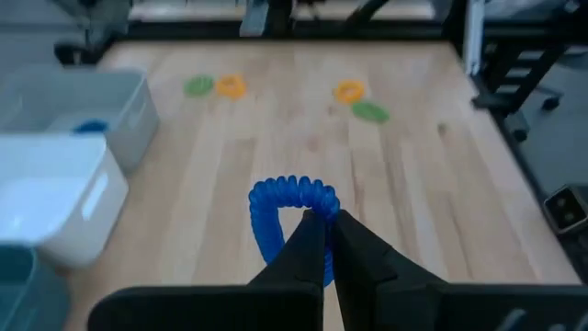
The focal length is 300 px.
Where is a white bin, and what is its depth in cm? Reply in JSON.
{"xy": [64, 188], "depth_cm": 39.4}
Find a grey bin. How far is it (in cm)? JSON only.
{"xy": [33, 289], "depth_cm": 25.3}
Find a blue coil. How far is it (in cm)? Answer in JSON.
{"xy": [277, 193], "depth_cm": 10.5}
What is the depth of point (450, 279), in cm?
31.7
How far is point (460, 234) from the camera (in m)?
0.35
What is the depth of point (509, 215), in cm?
36.2
